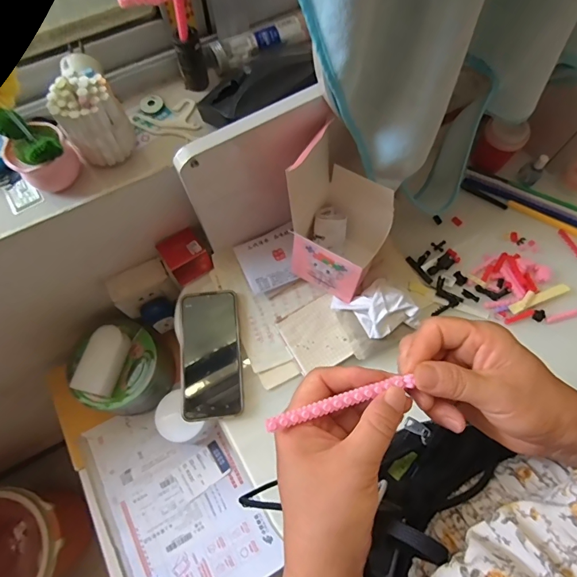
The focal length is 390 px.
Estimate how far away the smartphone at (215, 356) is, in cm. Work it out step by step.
Edges: (209, 292), (213, 418)
Real size across the line of sight ≈ 16.4 cm
Size in the image = √((213 − 209)² + (418 − 292)²) = 126 px
Depth = focal length × real size / size in the image = 390 × 16.4 / 126 = 50.8 cm
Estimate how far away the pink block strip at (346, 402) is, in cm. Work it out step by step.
Edges: (266, 426), (413, 378)
Real size across the line of sight ≈ 9.5 cm
Size in the image = √((413 − 266)² + (426 − 378)²) = 155 px
Depth = focal length × real size / size in the image = 390 × 9.5 / 155 = 23.9 cm
